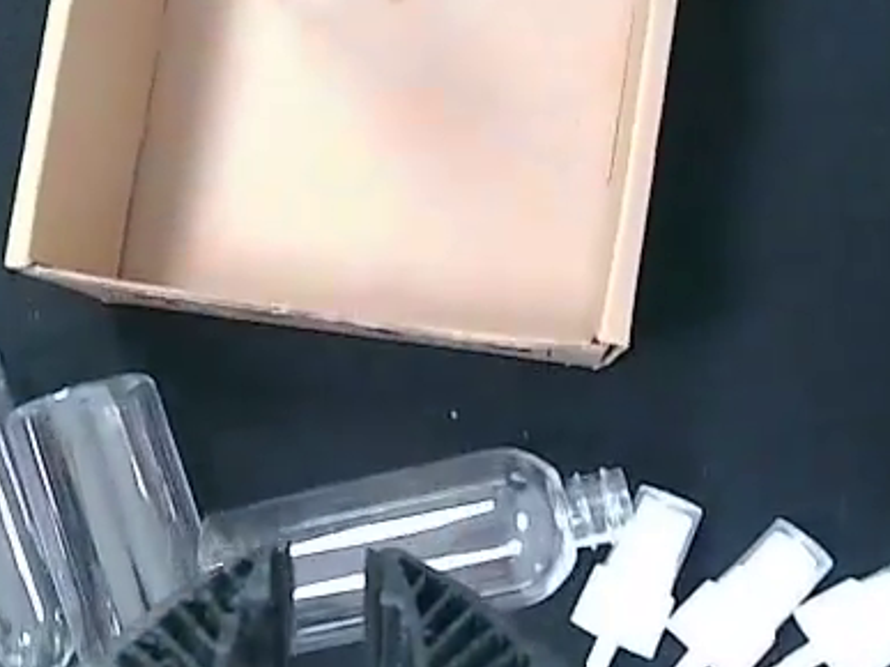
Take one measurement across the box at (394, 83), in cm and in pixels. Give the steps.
Actual size ≈ 15.6 cm
Edges: (45, 36), (658, 119)
Apparent size = √((658 - 45)² + (119 - 36)²) = 619 px
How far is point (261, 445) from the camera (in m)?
0.304
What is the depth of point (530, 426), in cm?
29.0
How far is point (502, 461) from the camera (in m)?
0.284
